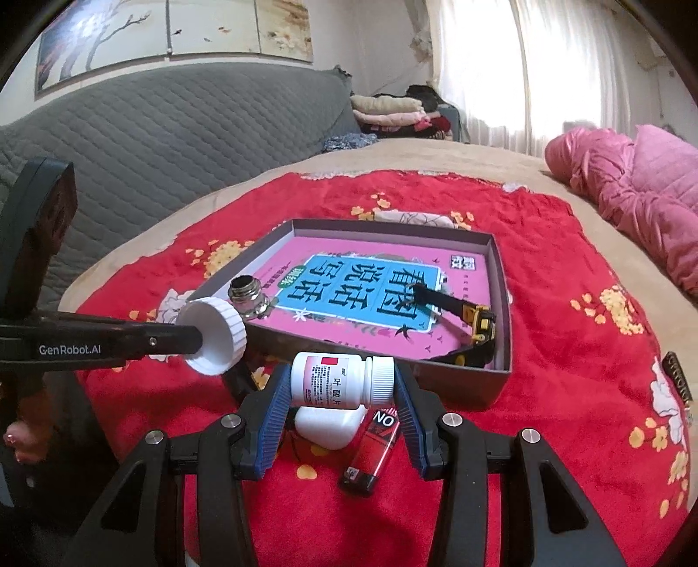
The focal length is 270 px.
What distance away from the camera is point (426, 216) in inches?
15.85

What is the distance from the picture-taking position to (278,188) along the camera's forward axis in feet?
2.281

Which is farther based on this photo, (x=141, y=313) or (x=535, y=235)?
(x=535, y=235)

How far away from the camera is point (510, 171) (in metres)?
0.794

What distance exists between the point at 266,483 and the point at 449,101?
3.004 metres

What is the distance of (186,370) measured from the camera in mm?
222

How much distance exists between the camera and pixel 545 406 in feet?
0.482

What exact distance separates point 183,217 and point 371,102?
1.653 meters

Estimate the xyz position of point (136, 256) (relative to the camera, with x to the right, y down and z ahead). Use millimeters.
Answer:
(-462, -94, 464)

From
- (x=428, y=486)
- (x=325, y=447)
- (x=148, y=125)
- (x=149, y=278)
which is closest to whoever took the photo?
(x=428, y=486)

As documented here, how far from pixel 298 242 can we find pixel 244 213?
0.248 metres

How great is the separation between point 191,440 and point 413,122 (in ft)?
6.666

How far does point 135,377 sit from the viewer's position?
20.7cm

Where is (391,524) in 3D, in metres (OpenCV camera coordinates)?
(0.027, 0.129, 0.113)

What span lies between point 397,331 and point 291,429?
0.122 metres

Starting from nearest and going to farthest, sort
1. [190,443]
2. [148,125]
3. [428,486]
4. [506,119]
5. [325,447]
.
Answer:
[190,443]
[428,486]
[325,447]
[148,125]
[506,119]

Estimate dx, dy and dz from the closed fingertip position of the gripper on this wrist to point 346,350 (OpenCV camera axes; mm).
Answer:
(0, 0, 56)

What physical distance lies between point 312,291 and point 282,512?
22.1 centimetres

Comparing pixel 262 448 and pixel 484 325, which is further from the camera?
pixel 484 325

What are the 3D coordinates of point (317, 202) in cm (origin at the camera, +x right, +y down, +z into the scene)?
(-5.7, -20.8, 55.2)

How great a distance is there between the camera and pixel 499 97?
170.2 cm

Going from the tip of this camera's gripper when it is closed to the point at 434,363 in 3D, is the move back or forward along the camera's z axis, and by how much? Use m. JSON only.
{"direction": "forward", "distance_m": 0.032}

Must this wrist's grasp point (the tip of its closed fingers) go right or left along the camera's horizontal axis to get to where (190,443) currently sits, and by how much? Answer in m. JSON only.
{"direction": "left", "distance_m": 0.050}

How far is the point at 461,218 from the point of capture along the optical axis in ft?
1.372

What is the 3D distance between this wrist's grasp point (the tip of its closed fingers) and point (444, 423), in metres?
0.064

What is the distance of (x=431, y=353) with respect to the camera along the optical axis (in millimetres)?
207

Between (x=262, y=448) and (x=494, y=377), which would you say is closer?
(x=262, y=448)
